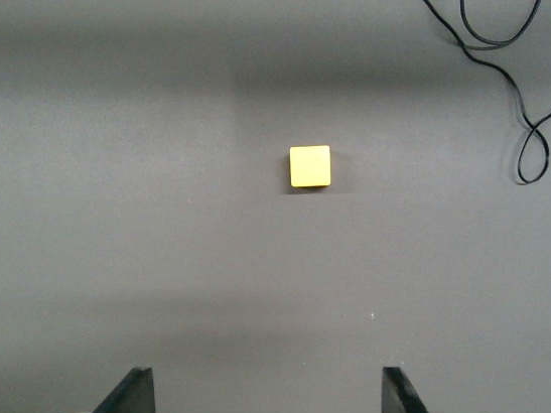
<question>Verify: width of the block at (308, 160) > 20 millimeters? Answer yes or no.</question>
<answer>Yes</answer>
